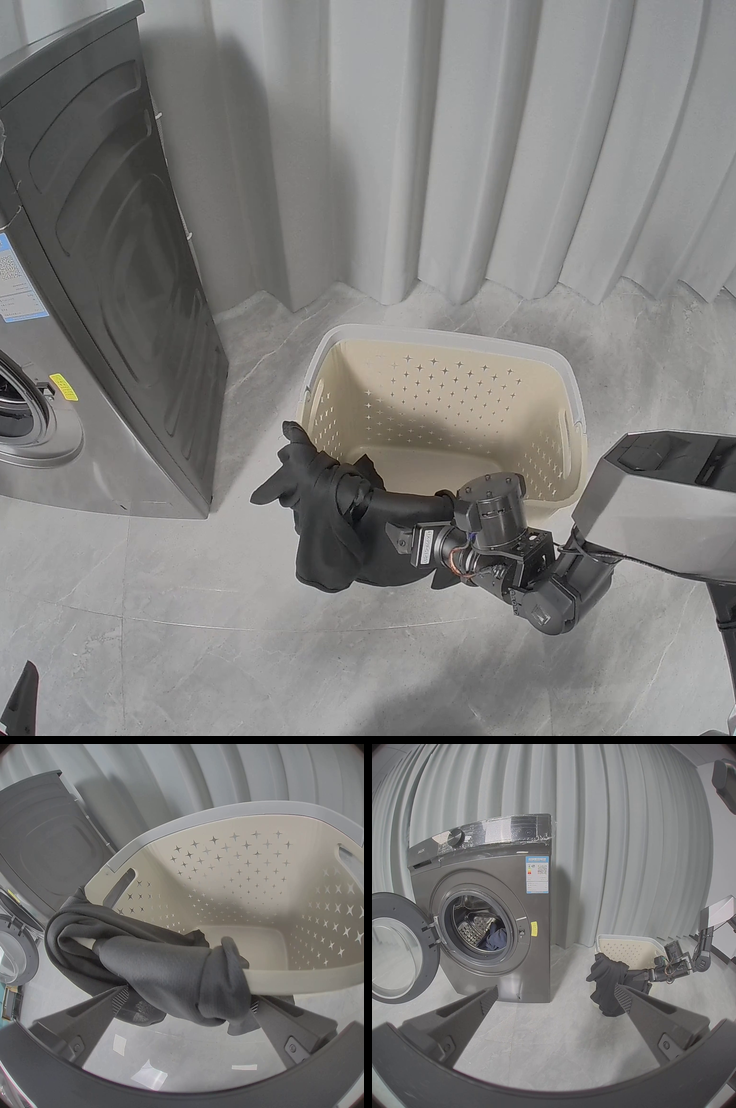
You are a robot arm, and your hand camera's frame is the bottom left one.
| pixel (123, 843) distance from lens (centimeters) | 54 |
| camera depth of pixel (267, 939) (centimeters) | 34 |
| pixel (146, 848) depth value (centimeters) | 24 |
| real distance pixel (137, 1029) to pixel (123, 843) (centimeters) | 83 |
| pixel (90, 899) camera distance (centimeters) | 16 |
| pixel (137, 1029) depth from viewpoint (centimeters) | 32 |
